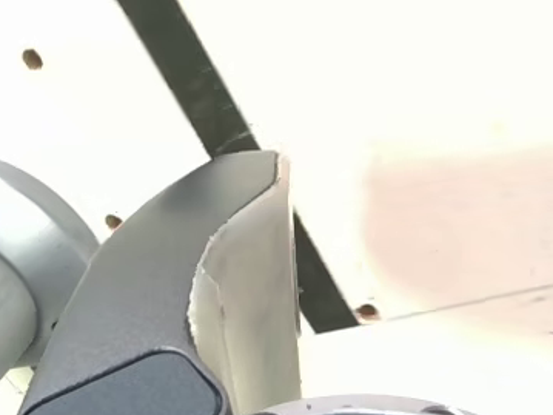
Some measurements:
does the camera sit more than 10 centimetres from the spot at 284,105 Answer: Yes
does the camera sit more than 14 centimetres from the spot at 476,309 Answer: Yes
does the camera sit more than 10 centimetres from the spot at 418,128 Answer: Yes
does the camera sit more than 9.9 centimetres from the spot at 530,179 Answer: Yes
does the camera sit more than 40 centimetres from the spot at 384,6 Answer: No
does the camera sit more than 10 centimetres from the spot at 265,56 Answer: Yes
